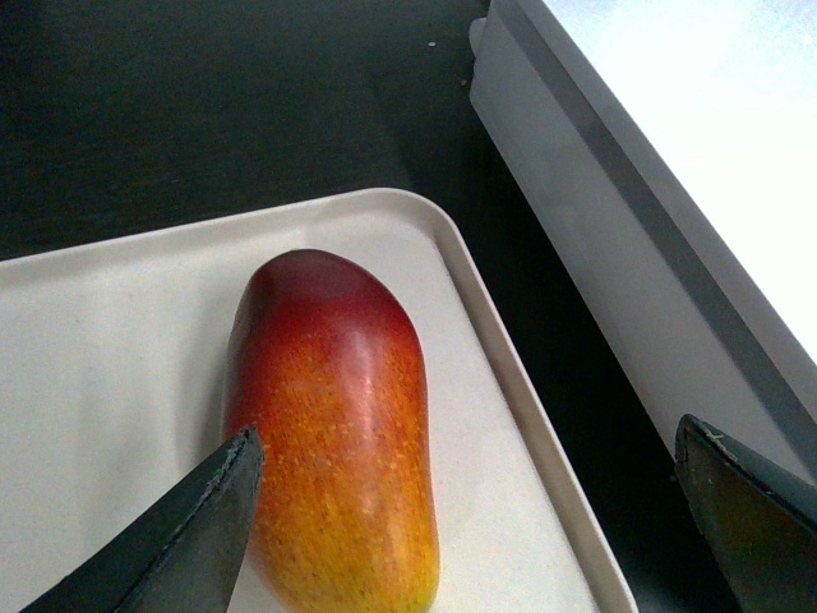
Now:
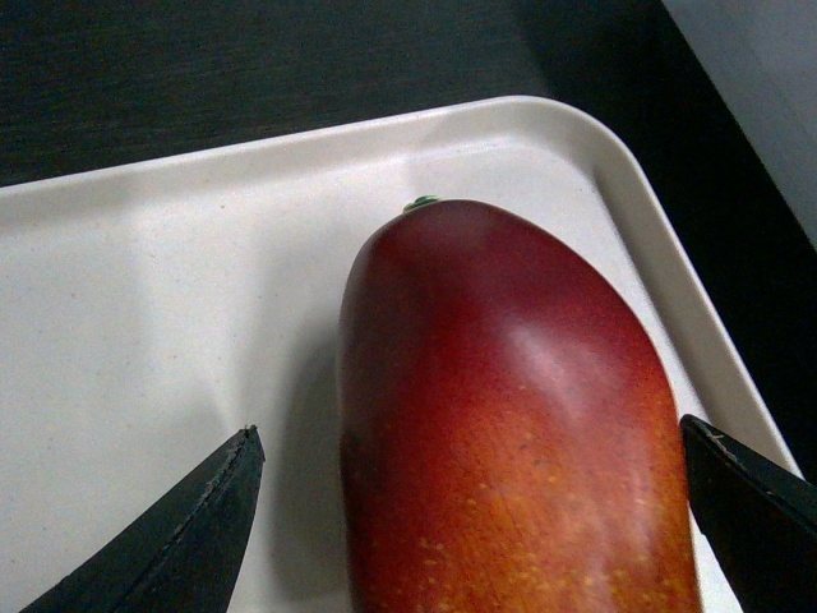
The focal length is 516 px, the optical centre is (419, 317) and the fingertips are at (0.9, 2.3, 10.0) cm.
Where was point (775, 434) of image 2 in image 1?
[534, 395]
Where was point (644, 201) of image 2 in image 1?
[460, 251]
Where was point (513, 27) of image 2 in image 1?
[390, 142]
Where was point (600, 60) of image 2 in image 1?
[448, 162]
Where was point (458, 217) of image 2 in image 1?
[301, 254]
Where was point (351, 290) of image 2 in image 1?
[241, 303]
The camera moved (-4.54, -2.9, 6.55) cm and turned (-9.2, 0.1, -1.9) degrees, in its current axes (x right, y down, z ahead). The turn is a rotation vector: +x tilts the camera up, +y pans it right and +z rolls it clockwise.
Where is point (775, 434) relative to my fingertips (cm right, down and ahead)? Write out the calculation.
Same point in image 1: (534, 395)
Lens distortion: small
With the camera's turn undone = (534, 395) rotated by (9.2, -0.1, 1.9) degrees = (530, 315)
Disparity in x = 530 − 775 = -245 px
Pixels from centre = 530 − 419 = 111 px
Depth = (focal length × move right − pixels from centre × move ahead) ÷ disparity = (516 × (-4.54) − 111 × 6.55) ÷ (-245) = (-2342.64 − 727.05) ÷ (-245) = -3069.69 ÷ (-245) = 12.5 cm
Right of the camera = (x − centre x) × depth ÷ focal length = (775 − 419) × 12.5 ÷ 516 = 8.6 cm
Down from the camera = (y − centre y) × depth ÷ focal length = (434 − 317) × 12.5 ÷ 516 = 2.8 cm
From the fingertips = (right, down, depth) − fingertips = (8.6, 2.8, 12.5) − (0.9, 2.3, 10.0) = (7.7, 0.5, 2.5) cm
Between the fingers? no
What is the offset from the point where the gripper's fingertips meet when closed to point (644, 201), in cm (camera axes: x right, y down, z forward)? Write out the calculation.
Same point in image 1: (460, 251)
Lens distortion: small
With the camera's turn undone = (460, 251) rotated by (9.2, -0.1, 1.9) degrees = (464, 166)
Disparity in x = 464 − 644 = -180 px
Pixels from centre = 464 − 419 = 45 px
Depth = (focal length × move right − pixels from centre × move ahead) ÷ disparity = (516 × (-4.54) − 45 × 6.55) ÷ (-180) = (-2342.64 − 294.75) ÷ (-180) = -2637.39 ÷ (-180) = 14.7 cm
Right of the camera = (x − centre x) × depth ÷ focal length = (644 − 419) × 14.7 ÷ 516 = 6.4 cm
Down from the camera = (y − centre y) × depth ÷ focal length = (201 − 317) × 14.7 ÷ 516 = -3.3 cm
From the fingertips = (right, down, depth) − fingertips = (6.4, -3.3, 14.7) − (0.9, 2.3, 10.0) = (5.5, -5.6, 4.7) cm
Between the fingers? no
